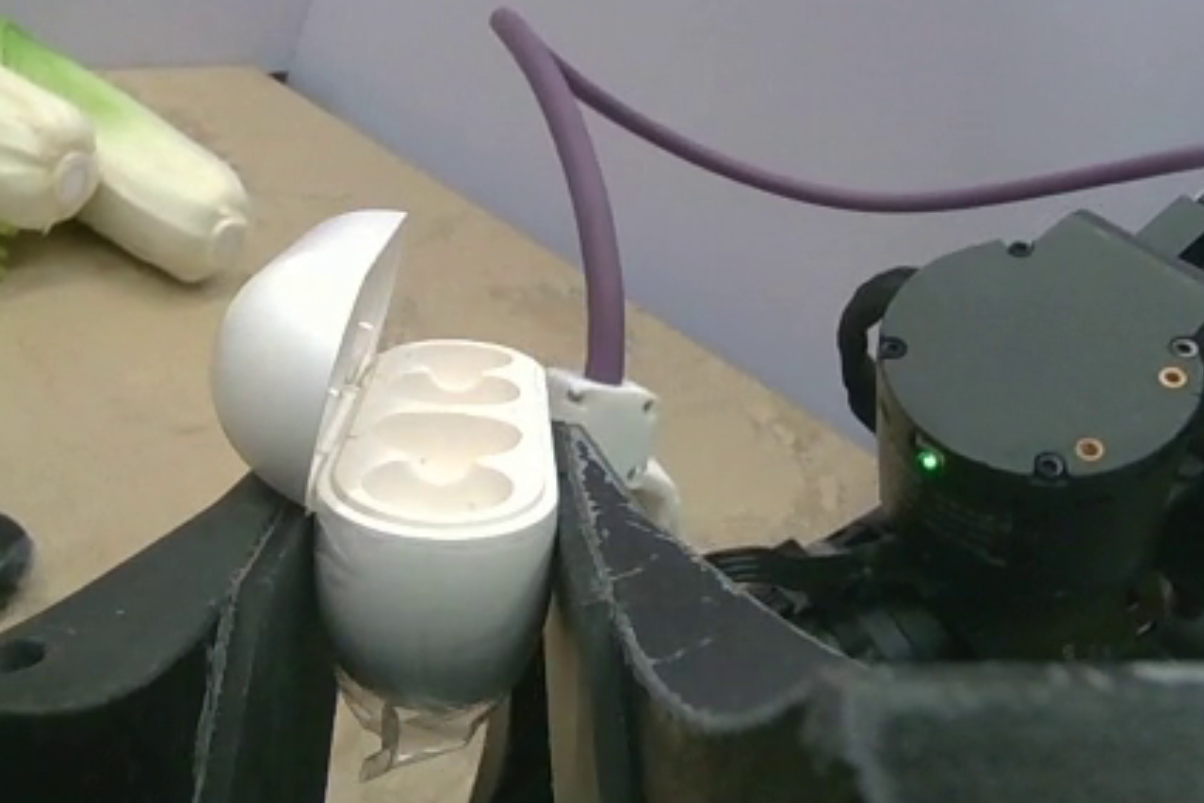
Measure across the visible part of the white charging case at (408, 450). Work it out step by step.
True size ≈ 5.2 cm
Endpoints: (302, 236), (519, 675)
Size in the image = √((519 - 302)² + (675 - 236)²) = 490 px
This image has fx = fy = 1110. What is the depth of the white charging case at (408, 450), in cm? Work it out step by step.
Distance from the camera = focal length · true size / size in the image = 1110 · 5.2 / 490 = 11.8 cm
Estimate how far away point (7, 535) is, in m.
0.393
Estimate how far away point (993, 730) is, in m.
0.032
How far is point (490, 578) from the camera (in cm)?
10.3
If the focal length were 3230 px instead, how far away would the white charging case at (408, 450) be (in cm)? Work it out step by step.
Distance from the camera = focal length · true size / size in the image = 3230 · 5.2 / 490 = 34.3 cm
